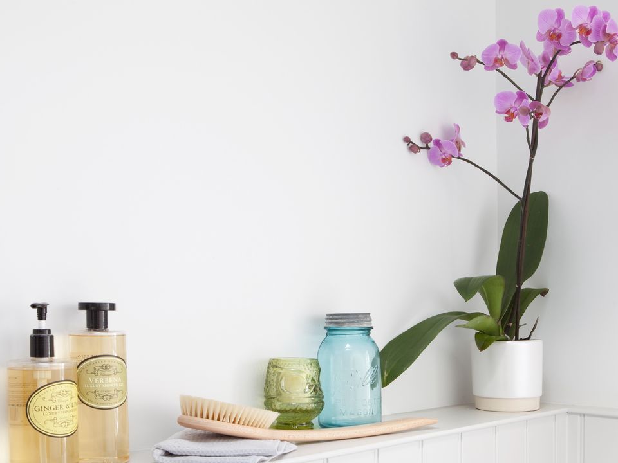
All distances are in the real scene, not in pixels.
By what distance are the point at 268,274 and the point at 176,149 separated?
0.24 metres

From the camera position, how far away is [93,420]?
818mm

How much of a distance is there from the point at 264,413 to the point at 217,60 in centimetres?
51

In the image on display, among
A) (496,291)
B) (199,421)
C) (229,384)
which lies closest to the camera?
(199,421)

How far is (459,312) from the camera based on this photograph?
1265 mm

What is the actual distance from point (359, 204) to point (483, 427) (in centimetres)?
42

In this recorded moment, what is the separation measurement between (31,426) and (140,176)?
0.34 metres

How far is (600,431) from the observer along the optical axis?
1.25m

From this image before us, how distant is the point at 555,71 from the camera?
128 centimetres

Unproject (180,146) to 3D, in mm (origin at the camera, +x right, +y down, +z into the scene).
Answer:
(-179, -119, 986)

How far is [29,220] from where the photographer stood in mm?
841

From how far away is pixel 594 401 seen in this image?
1297 millimetres

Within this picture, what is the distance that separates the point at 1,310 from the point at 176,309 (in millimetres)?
228

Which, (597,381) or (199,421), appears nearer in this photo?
(199,421)

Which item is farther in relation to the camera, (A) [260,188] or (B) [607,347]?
(B) [607,347]

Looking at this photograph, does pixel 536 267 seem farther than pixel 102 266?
Yes

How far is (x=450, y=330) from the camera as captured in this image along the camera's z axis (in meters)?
1.36

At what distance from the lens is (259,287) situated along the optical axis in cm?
106

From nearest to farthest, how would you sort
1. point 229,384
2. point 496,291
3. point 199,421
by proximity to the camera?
point 199,421
point 229,384
point 496,291

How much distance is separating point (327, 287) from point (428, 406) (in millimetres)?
335

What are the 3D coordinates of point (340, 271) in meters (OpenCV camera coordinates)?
(0.05, 0.07, 1.18)

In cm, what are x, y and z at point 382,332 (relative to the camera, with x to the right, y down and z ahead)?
(13, 18, 124)

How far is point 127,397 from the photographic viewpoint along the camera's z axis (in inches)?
34.3
